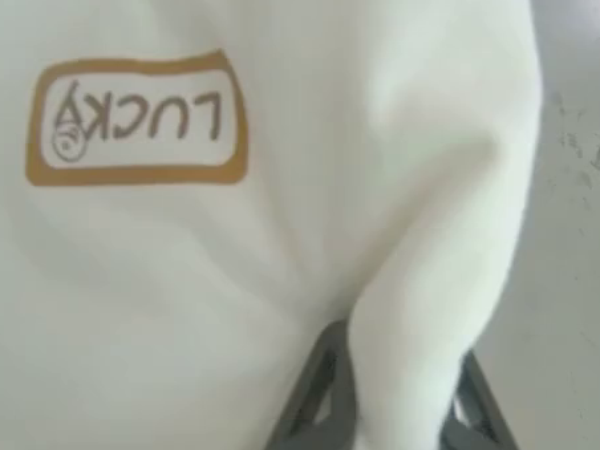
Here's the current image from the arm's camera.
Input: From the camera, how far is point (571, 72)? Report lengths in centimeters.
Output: Roughly 87.8 cm
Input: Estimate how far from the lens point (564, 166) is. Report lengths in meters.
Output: Roughly 0.862 m
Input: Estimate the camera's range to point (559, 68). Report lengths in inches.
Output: Roughly 34.1 in
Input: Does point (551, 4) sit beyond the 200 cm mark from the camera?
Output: No
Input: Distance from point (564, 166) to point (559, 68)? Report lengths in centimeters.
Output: Roughly 13.2 cm
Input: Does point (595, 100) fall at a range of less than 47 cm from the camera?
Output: No
